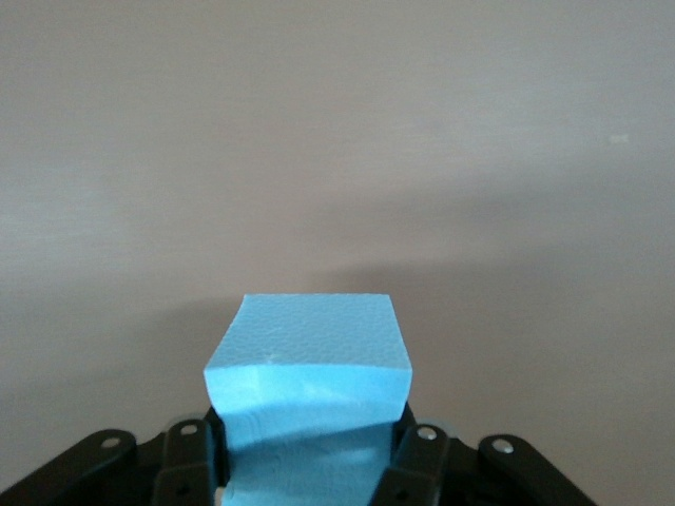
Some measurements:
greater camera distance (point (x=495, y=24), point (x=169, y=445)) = point (x=495, y=24)
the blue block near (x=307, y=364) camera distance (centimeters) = 12
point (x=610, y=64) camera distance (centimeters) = 28
